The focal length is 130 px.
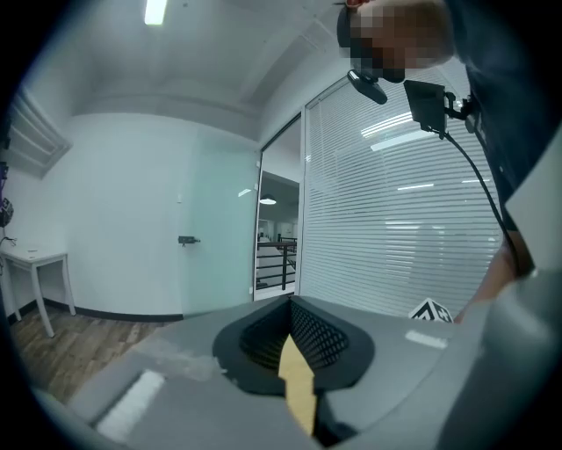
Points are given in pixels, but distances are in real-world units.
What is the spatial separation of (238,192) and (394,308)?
6.015 ft

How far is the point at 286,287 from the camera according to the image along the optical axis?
2.45m

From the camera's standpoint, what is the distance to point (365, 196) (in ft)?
2.12

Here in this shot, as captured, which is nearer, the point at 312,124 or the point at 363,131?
the point at 363,131

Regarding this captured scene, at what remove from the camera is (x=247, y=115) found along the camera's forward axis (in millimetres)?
1723

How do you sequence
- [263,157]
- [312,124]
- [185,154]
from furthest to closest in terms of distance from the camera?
1. [263,157]
2. [185,154]
3. [312,124]

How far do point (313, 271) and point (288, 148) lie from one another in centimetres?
225.8

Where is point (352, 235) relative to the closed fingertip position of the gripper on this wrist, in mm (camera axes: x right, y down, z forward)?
(358, -17, 583)

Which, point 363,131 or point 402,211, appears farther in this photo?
point 363,131

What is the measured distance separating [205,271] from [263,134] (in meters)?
2.03

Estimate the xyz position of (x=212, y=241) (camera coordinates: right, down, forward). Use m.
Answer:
(-0.875, 0.151, 1.437)

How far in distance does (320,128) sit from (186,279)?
6.560ft

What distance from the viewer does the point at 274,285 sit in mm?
2348

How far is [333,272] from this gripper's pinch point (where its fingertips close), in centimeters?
74.0

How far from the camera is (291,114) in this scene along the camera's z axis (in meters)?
1.16

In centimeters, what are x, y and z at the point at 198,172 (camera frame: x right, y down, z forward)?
(-105.5, -66.6, 134.5)

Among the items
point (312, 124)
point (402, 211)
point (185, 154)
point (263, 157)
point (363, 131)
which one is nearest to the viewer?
point (402, 211)

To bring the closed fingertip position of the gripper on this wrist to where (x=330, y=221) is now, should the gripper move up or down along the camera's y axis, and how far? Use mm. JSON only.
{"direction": "up", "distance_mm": 100}

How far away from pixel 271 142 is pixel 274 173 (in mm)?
563

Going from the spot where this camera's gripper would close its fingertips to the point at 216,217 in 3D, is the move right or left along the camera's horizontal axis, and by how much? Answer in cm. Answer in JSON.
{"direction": "left", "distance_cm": 84.4}

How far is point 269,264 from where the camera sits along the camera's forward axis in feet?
7.52

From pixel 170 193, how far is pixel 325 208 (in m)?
1.60

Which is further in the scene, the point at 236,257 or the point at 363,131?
the point at 236,257

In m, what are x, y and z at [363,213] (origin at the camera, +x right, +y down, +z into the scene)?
(0.414, -0.082, 0.651)

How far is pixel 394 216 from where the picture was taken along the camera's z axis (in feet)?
1.73

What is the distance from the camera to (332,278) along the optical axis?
76.3 centimetres

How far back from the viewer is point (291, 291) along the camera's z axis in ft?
7.87
